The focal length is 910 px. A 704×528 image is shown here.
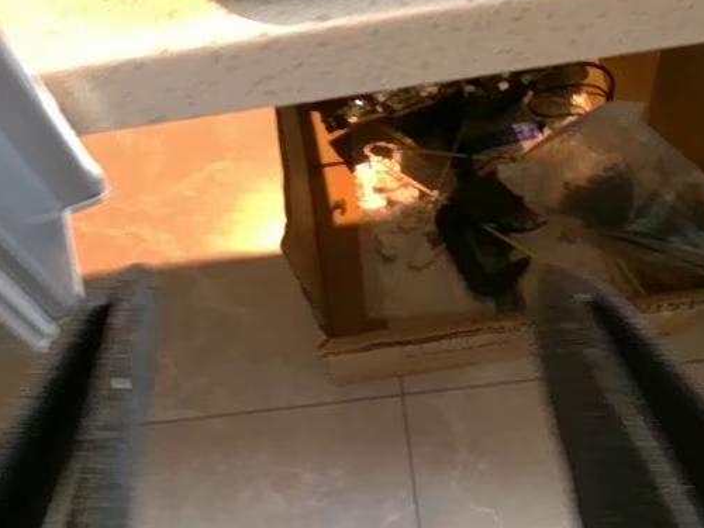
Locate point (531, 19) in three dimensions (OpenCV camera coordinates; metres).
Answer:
(0.057, -0.078, 0.301)

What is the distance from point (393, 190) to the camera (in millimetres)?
1188

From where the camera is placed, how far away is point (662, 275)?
101.1cm

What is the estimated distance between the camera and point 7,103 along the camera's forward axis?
0.926 ft

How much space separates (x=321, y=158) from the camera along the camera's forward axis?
46.51 inches

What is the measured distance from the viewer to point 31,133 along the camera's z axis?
0.970 ft

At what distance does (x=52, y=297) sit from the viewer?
12.48 inches

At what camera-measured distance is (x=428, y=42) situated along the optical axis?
305 millimetres

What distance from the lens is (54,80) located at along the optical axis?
0.304 m

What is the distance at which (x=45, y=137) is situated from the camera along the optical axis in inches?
11.75
